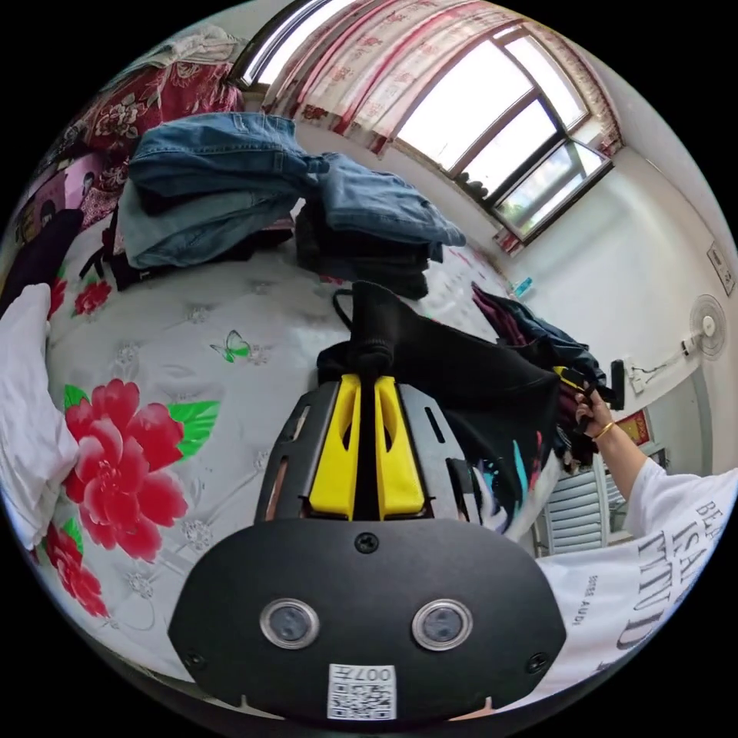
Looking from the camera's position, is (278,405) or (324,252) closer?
(278,405)

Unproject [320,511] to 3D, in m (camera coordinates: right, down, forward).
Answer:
(-0.016, 0.043, 0.060)

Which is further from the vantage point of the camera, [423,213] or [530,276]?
[530,276]

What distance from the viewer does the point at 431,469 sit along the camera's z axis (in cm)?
7.1

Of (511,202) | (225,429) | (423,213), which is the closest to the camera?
(225,429)

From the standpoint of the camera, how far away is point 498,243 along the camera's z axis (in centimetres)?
180.4

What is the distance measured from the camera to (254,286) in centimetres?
32.8

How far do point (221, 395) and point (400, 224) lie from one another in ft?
1.335

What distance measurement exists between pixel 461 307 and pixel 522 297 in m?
1.709

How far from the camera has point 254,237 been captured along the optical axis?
0.333m

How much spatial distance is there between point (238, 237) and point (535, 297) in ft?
7.930

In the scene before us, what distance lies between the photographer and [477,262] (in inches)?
59.14

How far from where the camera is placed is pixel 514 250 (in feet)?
5.689

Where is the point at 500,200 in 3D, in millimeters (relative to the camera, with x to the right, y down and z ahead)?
(1292, -1745, 1479)

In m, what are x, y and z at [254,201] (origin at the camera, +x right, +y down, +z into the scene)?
(-0.190, -0.286, 0.254)

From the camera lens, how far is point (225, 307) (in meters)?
0.281

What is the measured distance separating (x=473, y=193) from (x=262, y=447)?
2414 mm

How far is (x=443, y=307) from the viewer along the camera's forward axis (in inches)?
25.80

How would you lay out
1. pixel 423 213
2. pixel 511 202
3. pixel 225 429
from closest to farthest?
1. pixel 225 429
2. pixel 423 213
3. pixel 511 202

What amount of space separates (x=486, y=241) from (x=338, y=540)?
2602 millimetres

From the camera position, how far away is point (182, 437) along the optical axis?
0.181m

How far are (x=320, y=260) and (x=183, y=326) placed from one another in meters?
0.290

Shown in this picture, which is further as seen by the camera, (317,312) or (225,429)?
(317,312)
